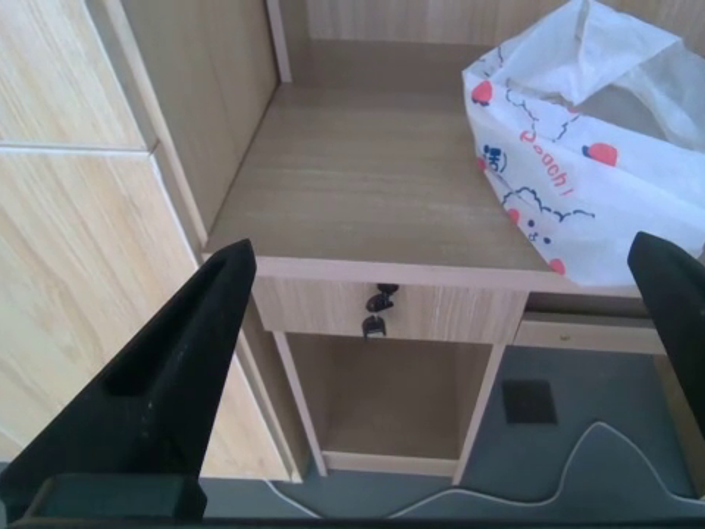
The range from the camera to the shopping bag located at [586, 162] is 398 mm.
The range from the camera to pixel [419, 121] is 605 mm.
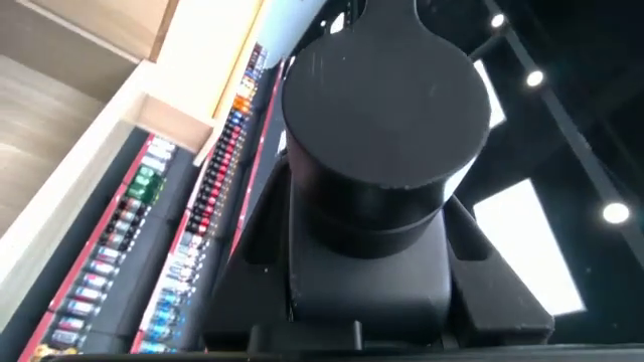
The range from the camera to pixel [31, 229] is 401 mm.
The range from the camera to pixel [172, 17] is 589 mm.
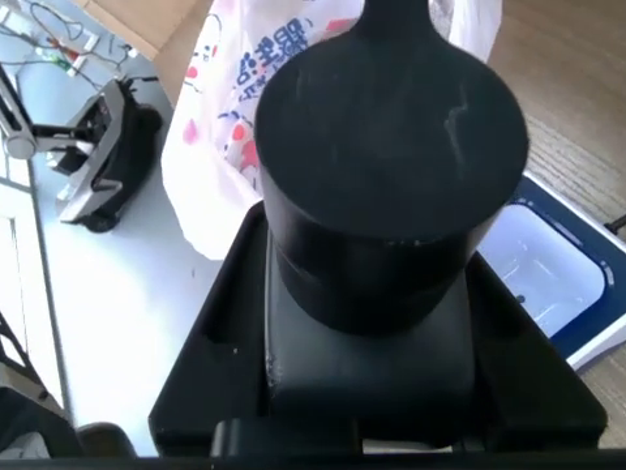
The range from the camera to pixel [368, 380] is 70 mm.
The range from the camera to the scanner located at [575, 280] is 200 mm.
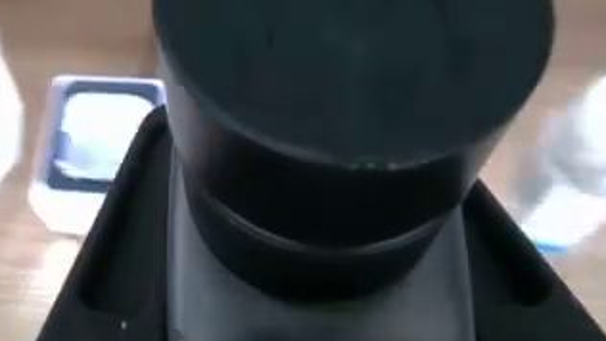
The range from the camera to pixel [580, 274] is 497 mm.
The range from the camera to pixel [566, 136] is 341 mm.
